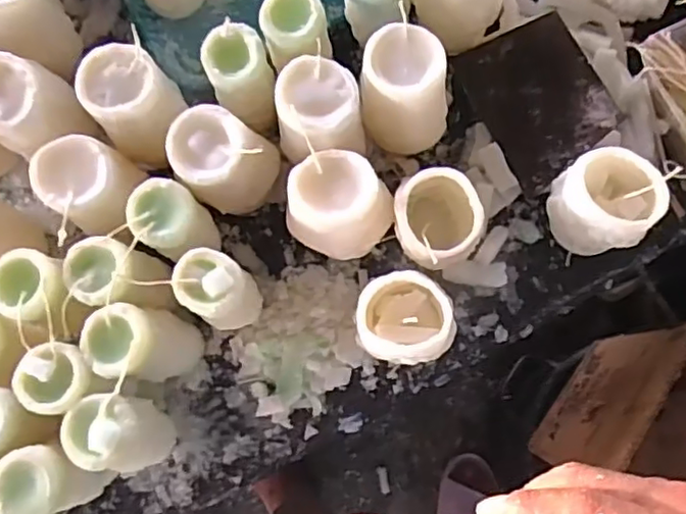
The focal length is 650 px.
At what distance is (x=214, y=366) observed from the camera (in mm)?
561

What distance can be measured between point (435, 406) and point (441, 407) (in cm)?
1.2

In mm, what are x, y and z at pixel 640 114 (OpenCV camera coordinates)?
(252, -121, 541)

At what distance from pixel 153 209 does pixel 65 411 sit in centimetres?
15.5

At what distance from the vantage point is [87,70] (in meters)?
0.506

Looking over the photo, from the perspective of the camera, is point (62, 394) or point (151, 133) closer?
point (62, 394)

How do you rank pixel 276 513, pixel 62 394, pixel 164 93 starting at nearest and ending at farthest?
1. pixel 62 394
2. pixel 164 93
3. pixel 276 513

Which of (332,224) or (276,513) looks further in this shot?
(276,513)

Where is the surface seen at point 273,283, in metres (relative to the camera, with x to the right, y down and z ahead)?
(-0.061, 0.023, 0.569)

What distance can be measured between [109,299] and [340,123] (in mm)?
212

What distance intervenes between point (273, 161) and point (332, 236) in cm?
9.9

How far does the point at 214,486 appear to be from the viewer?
0.544 metres

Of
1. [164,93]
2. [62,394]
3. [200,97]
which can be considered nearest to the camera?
[62,394]

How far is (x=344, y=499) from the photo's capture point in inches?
46.43

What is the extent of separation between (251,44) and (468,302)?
27.6 centimetres

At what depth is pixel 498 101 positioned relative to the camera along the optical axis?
554 mm

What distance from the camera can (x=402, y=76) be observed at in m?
0.488

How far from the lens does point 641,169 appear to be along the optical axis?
0.475 metres

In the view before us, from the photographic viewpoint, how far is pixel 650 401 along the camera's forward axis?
592 millimetres

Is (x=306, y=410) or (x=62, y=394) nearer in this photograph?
(x=62, y=394)

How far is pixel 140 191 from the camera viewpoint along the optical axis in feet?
1.594

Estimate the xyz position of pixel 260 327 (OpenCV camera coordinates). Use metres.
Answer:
(-0.069, 0.060, 0.550)

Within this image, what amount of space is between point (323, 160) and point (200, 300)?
13.6 cm
